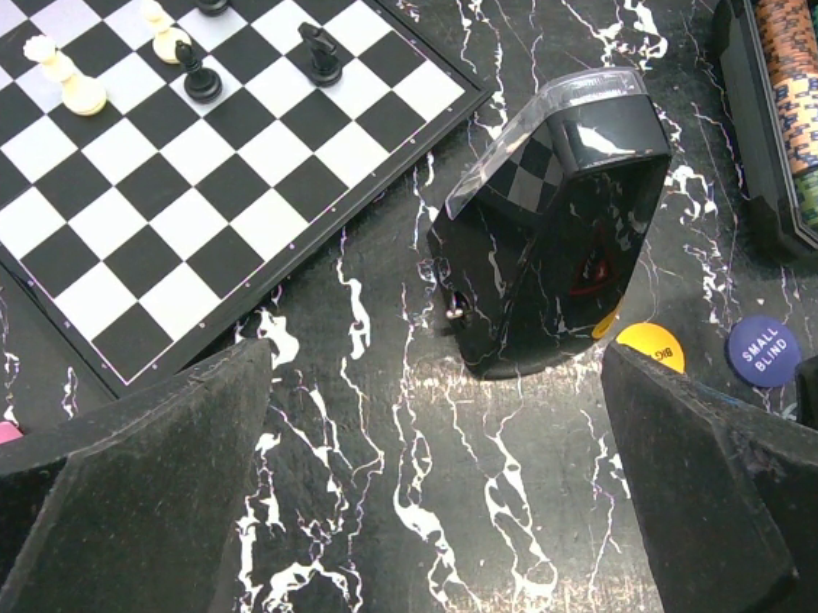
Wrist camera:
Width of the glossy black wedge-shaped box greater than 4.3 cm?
Yes
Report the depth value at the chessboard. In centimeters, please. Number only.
36.7
